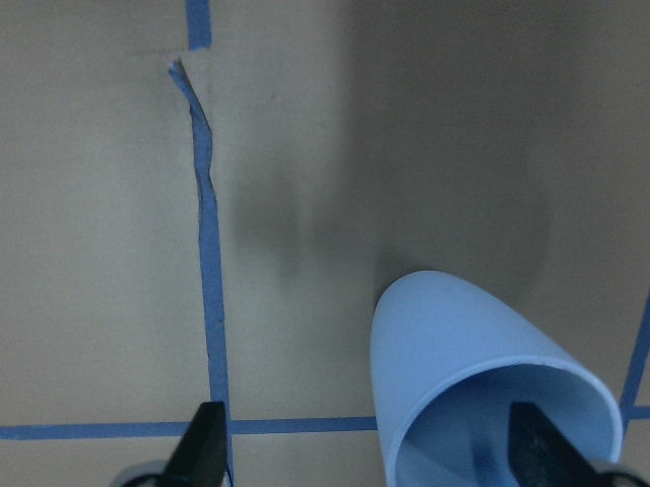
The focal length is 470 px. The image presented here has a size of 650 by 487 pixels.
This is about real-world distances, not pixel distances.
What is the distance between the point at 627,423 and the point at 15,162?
37.0cm

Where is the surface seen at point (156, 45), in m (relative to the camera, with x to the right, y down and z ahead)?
(-0.074, -0.085, 0.202)

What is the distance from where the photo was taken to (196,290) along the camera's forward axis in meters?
0.241

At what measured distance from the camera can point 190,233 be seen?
0.231 metres

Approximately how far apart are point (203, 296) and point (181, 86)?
0.338ft

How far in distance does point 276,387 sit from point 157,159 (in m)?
0.137

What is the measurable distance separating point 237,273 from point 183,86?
0.303 ft

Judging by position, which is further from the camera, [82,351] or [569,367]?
[82,351]

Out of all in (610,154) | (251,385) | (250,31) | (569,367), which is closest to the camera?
(569,367)

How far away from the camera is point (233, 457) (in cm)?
27.7

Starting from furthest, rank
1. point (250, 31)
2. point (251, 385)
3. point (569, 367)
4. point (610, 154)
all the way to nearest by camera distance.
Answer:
point (251, 385), point (610, 154), point (250, 31), point (569, 367)

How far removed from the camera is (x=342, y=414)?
0.896 feet

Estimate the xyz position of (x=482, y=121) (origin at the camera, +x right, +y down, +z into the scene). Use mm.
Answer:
(73, -58, 222)

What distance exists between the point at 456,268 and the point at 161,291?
0.153 meters

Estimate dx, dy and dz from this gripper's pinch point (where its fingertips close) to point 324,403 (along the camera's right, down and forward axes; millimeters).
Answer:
(-15, 34, 109)

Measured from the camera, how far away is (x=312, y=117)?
0.217 metres

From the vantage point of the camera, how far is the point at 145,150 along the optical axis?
8.52 inches

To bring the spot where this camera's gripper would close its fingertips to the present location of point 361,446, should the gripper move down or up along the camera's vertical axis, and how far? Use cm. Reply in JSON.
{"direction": "down", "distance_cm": 6.4}

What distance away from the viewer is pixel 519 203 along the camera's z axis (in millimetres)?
237

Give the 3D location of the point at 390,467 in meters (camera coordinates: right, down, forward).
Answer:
(0.020, 0.074, 0.155)

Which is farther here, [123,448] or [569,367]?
[123,448]

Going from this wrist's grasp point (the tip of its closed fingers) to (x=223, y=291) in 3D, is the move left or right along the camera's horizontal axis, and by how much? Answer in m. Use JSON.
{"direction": "left", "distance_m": 0.066}

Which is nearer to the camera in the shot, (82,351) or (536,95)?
(536,95)

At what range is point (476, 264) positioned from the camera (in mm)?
247

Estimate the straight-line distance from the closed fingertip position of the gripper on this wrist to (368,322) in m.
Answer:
0.096

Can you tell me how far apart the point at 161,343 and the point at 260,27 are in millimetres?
165

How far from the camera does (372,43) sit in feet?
0.682
